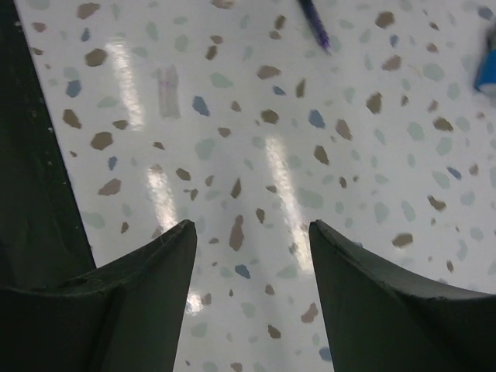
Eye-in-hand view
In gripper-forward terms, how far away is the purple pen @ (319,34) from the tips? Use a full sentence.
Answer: The fingertips would draw level with the purple pen @ (319,34) after a forward move of 198 mm.
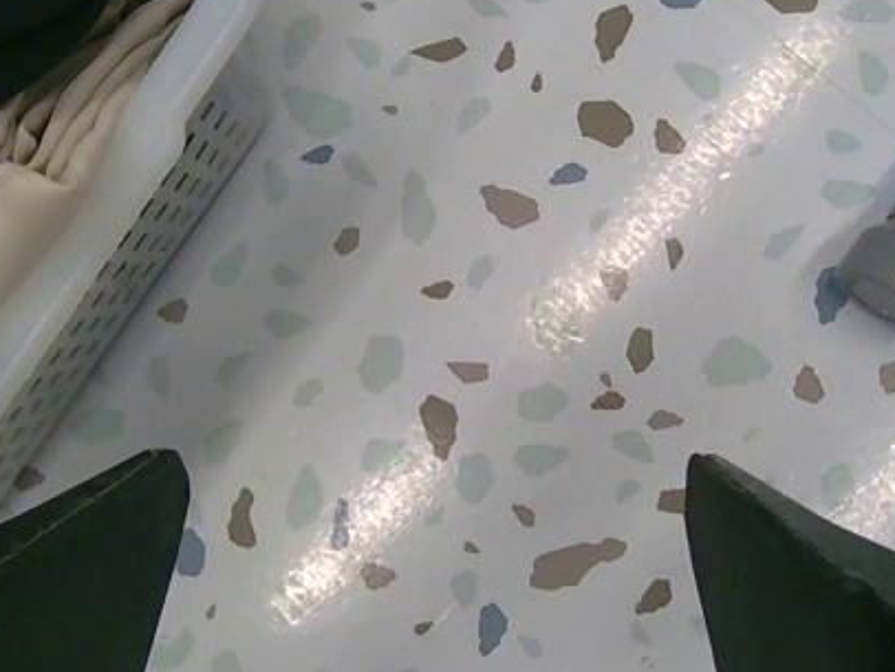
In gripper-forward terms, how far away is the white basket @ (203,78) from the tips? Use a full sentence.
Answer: The fingertips would draw level with the white basket @ (203,78) after a forward move of 86 mm.
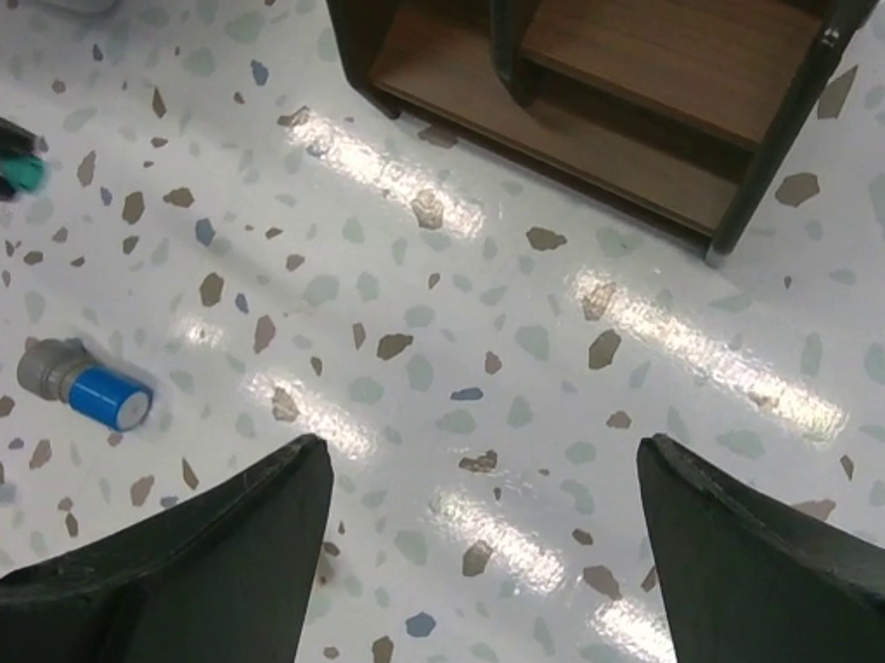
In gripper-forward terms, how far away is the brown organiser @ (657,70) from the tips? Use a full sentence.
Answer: The fingertips would draw level with the brown organiser @ (657,70) after a forward move of 148 mm.
